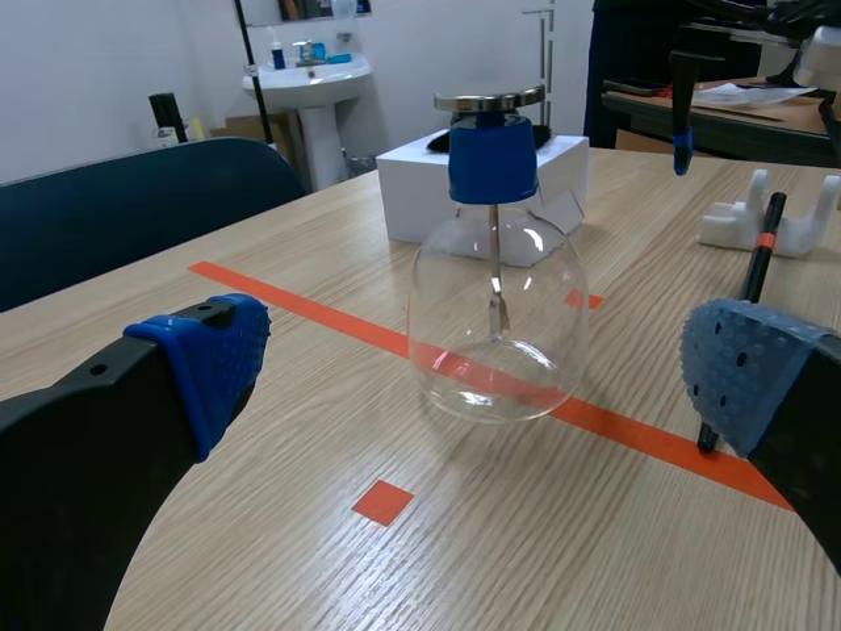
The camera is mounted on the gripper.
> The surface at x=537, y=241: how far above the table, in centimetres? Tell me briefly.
It's 9.3 centimetres up.
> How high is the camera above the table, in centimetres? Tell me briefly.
It's 18.3 centimetres up.
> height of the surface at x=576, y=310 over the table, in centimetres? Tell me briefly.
Its height is 6.2 centimetres.
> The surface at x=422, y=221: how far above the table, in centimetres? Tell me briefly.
Its height is 2.4 centimetres.
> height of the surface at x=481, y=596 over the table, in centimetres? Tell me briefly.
It's 0.0 centimetres up.
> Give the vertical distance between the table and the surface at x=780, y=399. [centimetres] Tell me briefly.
It's 12.8 centimetres up.
